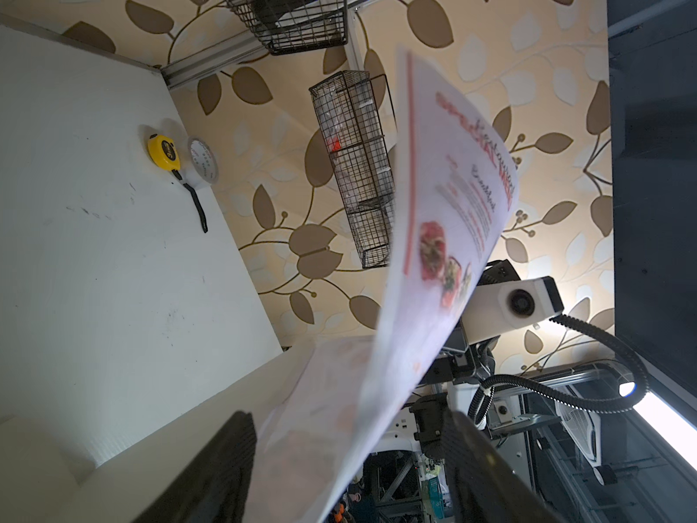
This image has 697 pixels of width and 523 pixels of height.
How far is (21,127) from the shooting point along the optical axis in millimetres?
351

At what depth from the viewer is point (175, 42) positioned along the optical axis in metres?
0.578

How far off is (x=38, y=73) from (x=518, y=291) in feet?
2.065

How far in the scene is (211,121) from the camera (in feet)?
2.375

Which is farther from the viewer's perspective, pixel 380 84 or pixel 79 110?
pixel 380 84

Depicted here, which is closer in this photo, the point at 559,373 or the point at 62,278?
the point at 62,278

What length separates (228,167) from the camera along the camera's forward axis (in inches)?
29.83

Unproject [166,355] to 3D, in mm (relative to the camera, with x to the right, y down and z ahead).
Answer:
(-289, 140, 465)

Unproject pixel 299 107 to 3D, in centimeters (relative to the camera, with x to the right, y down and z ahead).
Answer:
(-11.8, -34.8, 70.3)

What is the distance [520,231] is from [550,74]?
336mm

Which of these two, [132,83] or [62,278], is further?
[132,83]

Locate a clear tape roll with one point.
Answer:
(204, 162)

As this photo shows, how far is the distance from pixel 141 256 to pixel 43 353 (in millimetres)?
179

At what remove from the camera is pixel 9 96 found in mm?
348

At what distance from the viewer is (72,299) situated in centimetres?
35.6

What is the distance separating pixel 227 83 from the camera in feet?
2.284

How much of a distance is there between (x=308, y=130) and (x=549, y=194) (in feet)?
2.019

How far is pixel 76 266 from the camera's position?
370 mm

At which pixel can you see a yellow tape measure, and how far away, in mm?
(164, 151), 541 mm
